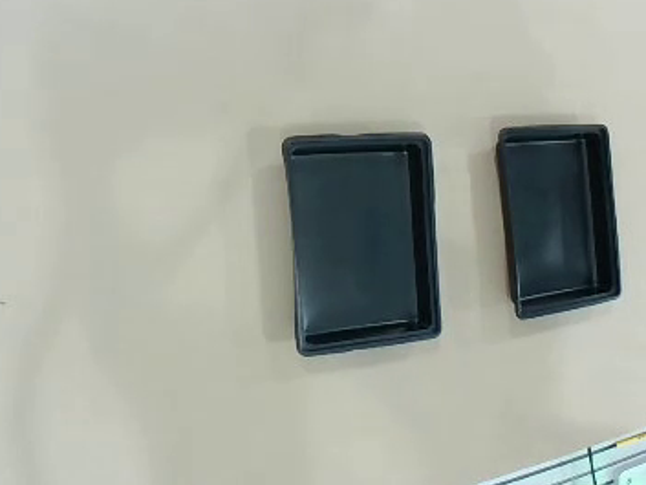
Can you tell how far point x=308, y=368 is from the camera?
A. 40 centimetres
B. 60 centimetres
B
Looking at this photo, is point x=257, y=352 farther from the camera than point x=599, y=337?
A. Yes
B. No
B
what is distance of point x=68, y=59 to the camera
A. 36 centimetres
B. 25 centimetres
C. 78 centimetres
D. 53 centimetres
D
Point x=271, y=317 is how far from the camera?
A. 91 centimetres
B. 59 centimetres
B
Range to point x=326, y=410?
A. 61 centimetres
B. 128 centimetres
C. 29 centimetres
A
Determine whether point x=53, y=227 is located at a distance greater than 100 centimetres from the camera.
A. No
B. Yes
A
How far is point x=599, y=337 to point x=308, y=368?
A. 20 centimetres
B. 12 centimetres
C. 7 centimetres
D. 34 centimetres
D
